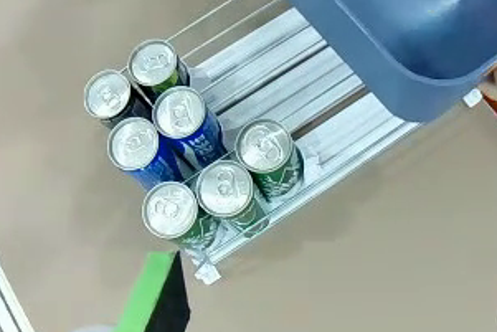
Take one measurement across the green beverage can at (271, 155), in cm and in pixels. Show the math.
True span ≈ 4.8 cm
Endpoints: (249, 171), (293, 142)
Span in pixels = sqrt((293 - 249)^2 + (171 - 142)^2) = 53 px
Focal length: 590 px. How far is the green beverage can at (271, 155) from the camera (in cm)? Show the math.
Distance from the camera = focal length * true span / span in pixels = 590 * 4.8 / 53 = 53.4 cm
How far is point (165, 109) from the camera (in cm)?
54.6
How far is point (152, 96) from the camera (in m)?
0.59
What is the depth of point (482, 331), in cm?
59.9
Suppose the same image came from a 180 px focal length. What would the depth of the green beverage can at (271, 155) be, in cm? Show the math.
Distance from the camera = focal length * true span / span in pixels = 180 * 4.8 / 53 = 16.3 cm
